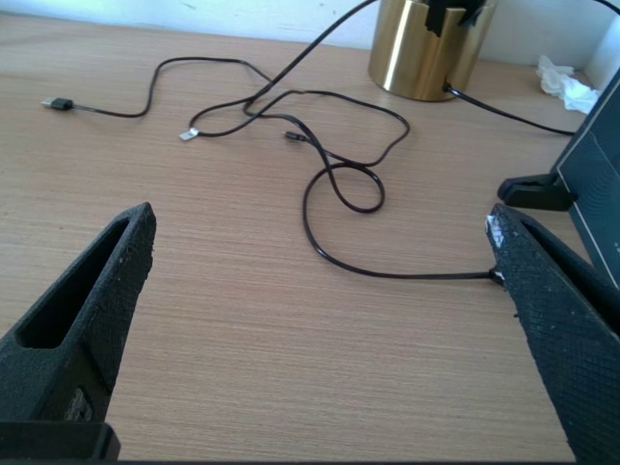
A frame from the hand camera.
**Question:** From where this photo was taken, how far away is point (514, 97) (m)?
**Answer:** 0.538 m

**Question:** What's the distance between point (308, 17) and point (514, 97) (m)?
**Answer:** 0.273 m

**Question:** What's the depth of point (332, 82) in this frame (m)?
**Answer:** 0.524 m

